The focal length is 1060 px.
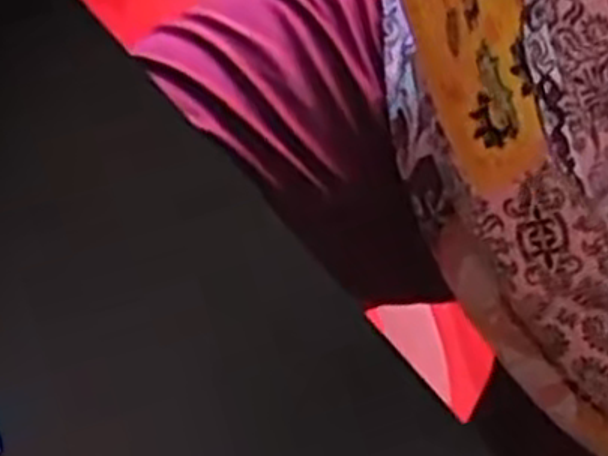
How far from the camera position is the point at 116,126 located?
0.378m

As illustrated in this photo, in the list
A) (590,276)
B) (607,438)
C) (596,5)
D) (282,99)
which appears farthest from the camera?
(282,99)

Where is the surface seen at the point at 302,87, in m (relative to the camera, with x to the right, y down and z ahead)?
(-0.001, -0.066, 0.506)

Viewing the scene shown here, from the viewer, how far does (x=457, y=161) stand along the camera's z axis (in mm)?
384

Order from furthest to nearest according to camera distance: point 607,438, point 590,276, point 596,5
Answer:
point 607,438 > point 590,276 > point 596,5

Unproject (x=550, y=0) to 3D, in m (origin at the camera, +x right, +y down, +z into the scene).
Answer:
(0.063, -0.058, 0.275)

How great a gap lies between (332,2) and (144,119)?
173 millimetres

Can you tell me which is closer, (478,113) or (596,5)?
(596,5)

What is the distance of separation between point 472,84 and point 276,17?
7.01 inches

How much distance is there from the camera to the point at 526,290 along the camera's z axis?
383 mm

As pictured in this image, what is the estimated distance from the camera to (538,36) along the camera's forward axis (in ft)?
0.940

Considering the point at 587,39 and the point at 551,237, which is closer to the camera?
the point at 587,39

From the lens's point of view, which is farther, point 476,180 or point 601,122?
point 476,180

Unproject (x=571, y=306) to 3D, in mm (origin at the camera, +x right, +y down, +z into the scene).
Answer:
(93, 28, 368)

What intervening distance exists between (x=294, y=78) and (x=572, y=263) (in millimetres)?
195

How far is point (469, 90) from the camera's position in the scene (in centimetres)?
37.0

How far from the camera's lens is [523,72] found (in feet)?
0.988

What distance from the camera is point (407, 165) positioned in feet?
1.570

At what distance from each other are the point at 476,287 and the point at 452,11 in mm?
142

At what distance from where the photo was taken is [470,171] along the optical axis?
0.379 metres

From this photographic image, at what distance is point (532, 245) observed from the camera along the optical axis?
14.53 inches

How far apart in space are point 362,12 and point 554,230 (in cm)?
19.3

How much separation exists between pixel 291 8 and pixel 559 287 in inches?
8.82
